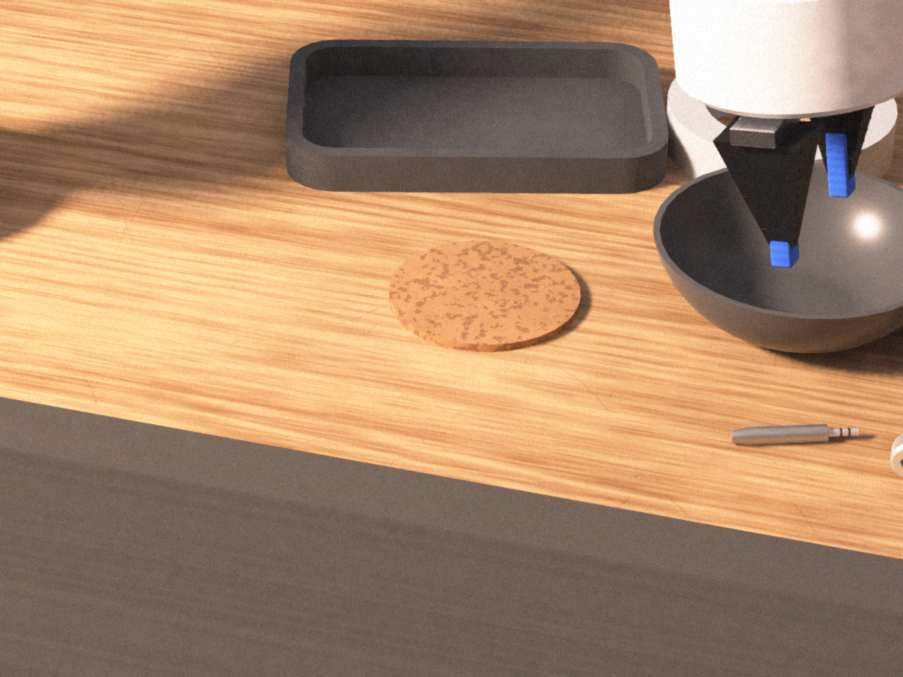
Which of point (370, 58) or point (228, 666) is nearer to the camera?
point (228, 666)

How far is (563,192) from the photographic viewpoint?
1.329m

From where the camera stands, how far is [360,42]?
4.630ft

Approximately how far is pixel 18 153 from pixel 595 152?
27.9cm

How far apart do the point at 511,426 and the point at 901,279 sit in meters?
0.201

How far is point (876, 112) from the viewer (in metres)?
1.352

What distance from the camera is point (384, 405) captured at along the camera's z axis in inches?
46.53

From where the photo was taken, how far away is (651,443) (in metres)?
1.162

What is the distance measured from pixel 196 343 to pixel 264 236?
9.3 centimetres

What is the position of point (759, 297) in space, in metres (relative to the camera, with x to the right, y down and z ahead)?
(0.138, -0.018, 1.250)

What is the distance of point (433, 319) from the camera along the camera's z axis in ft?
4.035

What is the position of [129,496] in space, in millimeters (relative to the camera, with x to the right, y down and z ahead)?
(-79, 39, 691)

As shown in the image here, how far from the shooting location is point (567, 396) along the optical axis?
1.190 m

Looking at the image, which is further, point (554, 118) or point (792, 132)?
point (554, 118)

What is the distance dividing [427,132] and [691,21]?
0.505 meters

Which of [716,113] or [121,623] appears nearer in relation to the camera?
[121,623]

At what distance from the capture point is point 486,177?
4.343 ft
